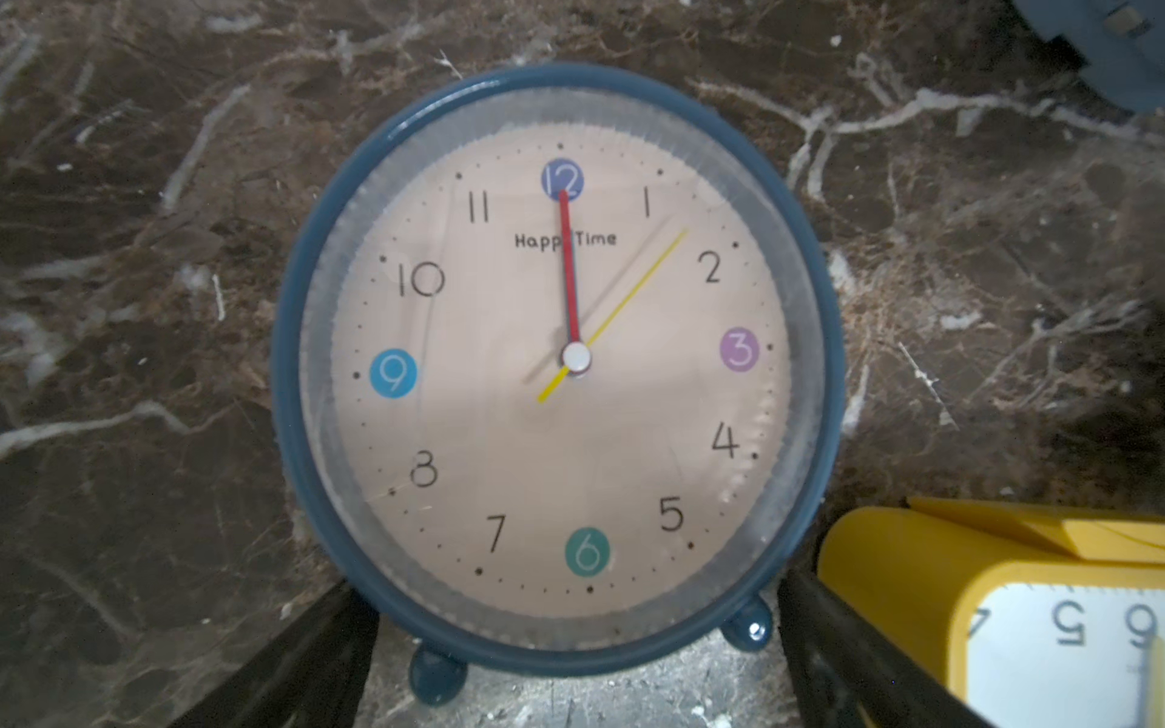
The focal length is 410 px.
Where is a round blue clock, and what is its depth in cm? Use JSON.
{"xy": [560, 367], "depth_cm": 9.5}
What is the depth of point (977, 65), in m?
0.148
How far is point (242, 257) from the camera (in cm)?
11.7
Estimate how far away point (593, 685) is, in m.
0.120
